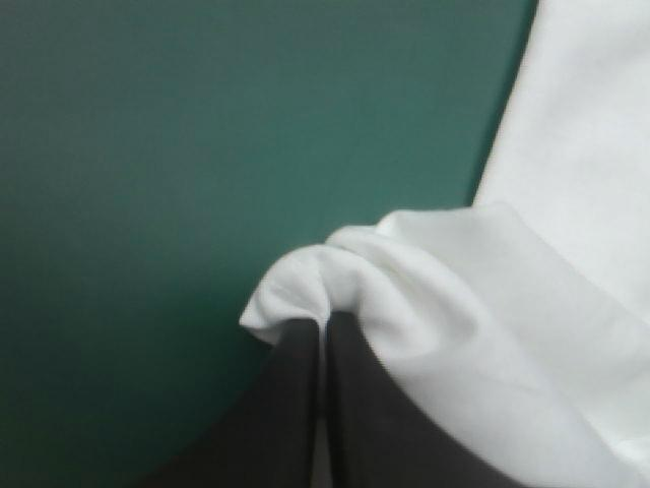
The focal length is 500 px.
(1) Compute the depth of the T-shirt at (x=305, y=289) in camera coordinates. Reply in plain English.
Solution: That's 11.5 centimetres.
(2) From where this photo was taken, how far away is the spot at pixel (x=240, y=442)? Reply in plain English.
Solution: Roughly 6.8 centimetres.
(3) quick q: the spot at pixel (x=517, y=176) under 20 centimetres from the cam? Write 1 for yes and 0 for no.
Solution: 1
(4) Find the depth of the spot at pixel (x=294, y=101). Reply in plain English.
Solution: Roughly 12.6 centimetres from the viewpoint.
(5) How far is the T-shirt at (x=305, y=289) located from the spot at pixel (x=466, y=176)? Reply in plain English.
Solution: It comes to 5.1 centimetres.
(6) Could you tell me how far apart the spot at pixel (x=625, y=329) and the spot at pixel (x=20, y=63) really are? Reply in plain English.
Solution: 16.0 centimetres or so.
